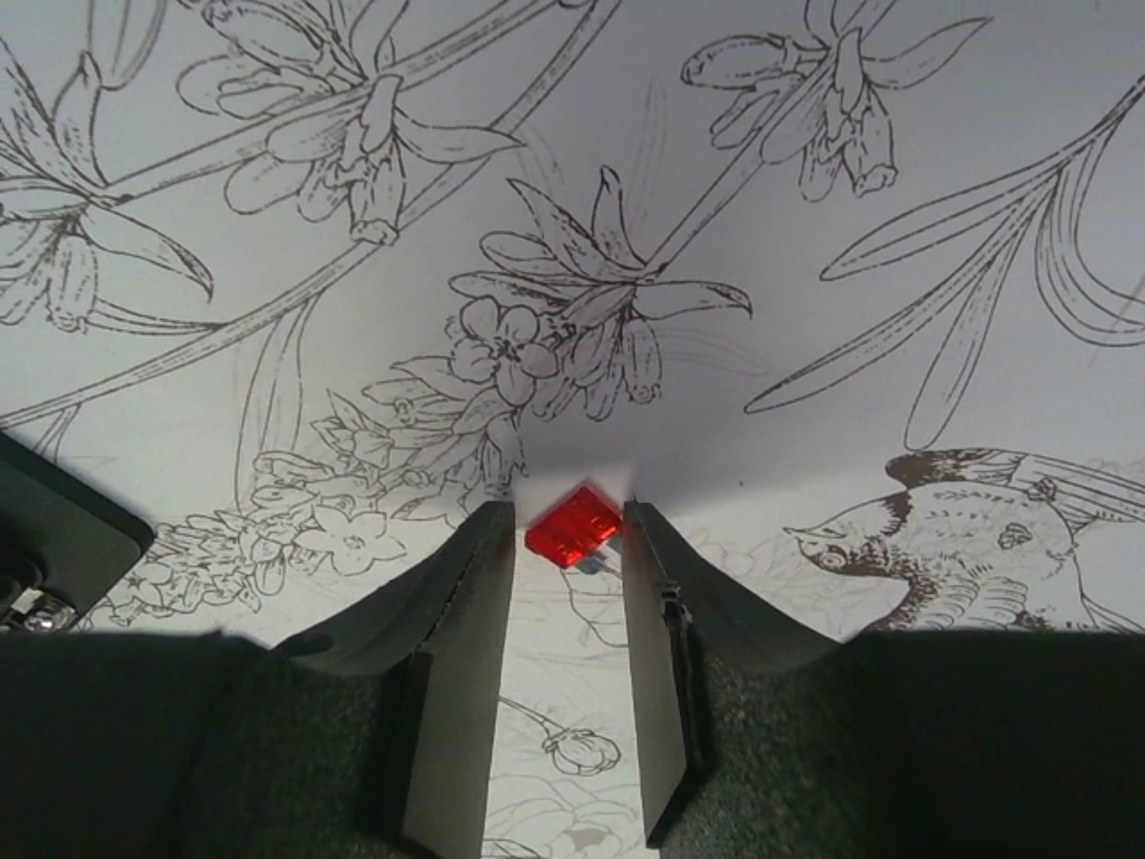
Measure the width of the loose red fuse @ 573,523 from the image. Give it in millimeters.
14 mm wide.
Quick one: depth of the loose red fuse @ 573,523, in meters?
I'd say 0.152 m.
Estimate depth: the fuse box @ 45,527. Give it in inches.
The depth is 5.6 in.
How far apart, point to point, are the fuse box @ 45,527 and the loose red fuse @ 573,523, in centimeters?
~10.9 cm
